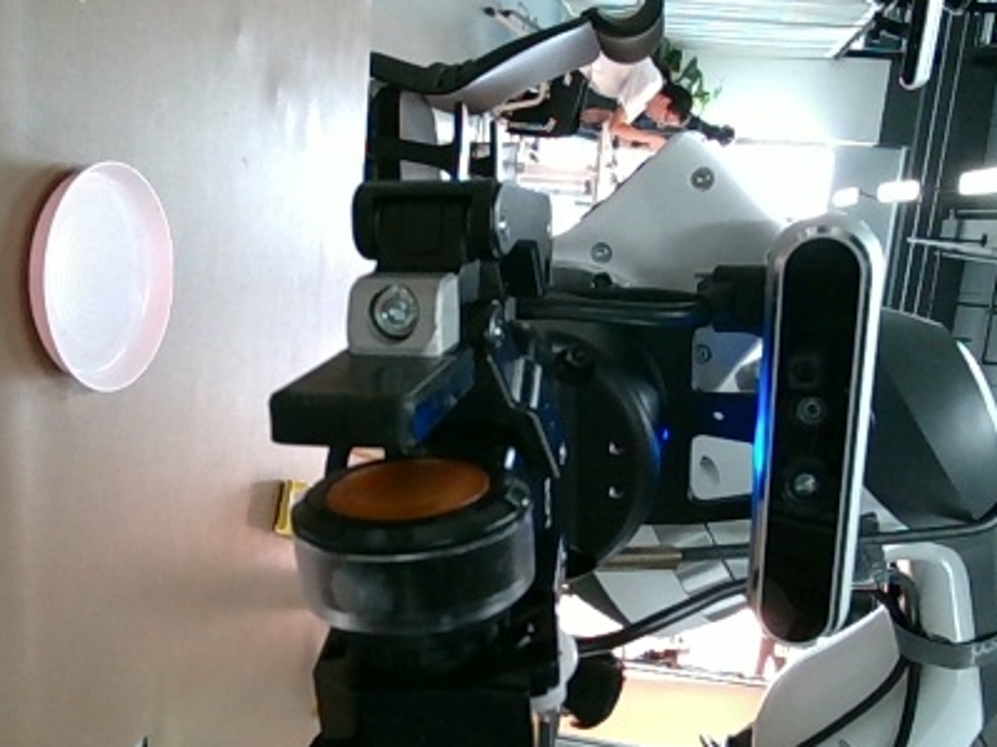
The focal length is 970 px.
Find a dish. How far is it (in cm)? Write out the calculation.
Pixel: (103, 243)
Opposite edges: (101, 163), (101, 390)
Span in pixels = 390 - 163 = 227 px
Actual span ≈ 18.3 cm
Depth = focal length × actual span / span in pixels = 970 × 18.3 / 227 = 78.2 cm
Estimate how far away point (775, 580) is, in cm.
18.8
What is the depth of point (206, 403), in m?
1.02
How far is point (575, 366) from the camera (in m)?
0.21
